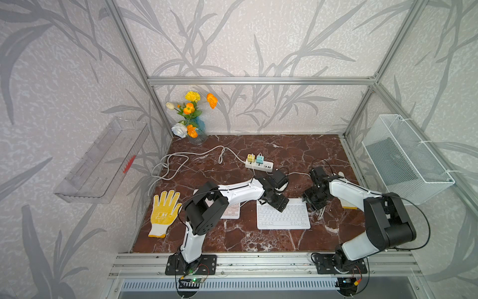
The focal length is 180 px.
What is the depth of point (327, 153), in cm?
113.9
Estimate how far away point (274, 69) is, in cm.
94.7
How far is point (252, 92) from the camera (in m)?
1.045
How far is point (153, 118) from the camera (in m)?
1.056
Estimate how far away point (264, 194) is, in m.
0.657
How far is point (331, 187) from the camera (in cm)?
65.5
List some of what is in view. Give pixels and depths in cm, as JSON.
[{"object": "aluminium front rail", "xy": [126, 265], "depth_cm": 76.5}, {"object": "flower bouquet in vase", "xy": [193, 127], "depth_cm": 89.9}, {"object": "yellow work glove", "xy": [164, 212], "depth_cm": 88.7}]
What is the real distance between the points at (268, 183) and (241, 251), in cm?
34.1
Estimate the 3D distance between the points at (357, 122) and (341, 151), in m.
0.205
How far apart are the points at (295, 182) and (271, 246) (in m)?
0.350
